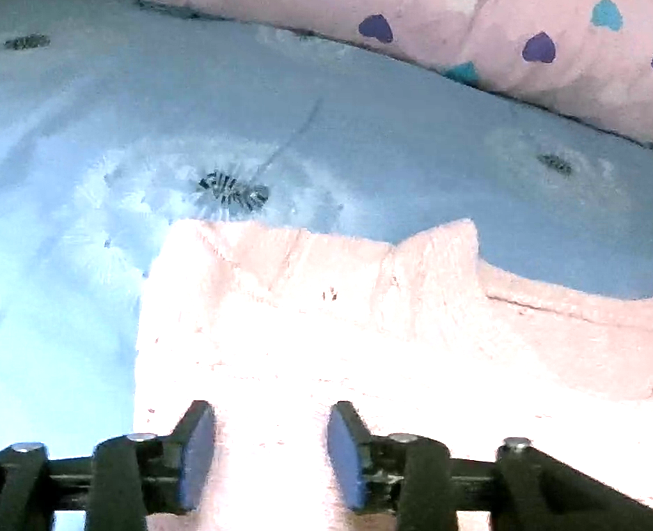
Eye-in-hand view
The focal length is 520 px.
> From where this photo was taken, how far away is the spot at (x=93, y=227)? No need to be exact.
261mm.
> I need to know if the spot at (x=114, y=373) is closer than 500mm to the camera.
Yes.
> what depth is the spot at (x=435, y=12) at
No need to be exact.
552mm.
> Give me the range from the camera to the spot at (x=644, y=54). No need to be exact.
531mm.
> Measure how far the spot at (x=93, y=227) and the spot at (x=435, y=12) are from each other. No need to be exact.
476mm.
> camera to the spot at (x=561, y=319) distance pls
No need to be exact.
280mm.
